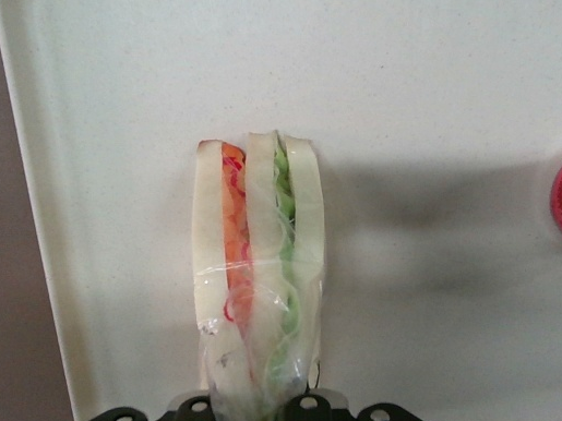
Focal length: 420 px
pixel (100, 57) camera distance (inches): 7.1
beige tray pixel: (442, 46)
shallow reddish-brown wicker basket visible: No
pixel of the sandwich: (255, 263)
